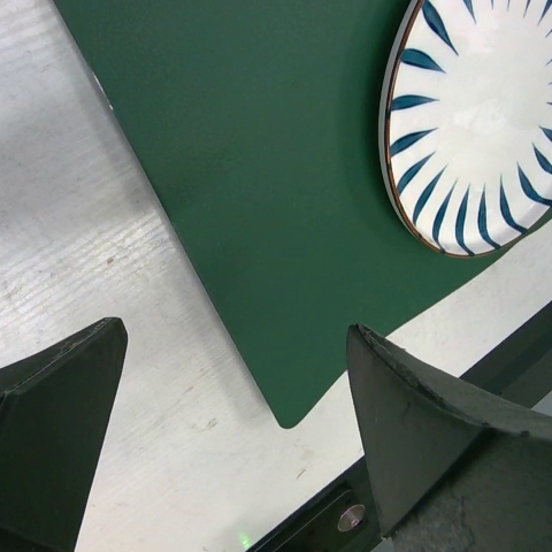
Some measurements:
* **the plate at (496, 92) lateral offset from jaws (mm; use signs: + is right):** 157
* **forward gap from the gripper tips along the tool axis to the plate at (496, 92) (mm):** 190
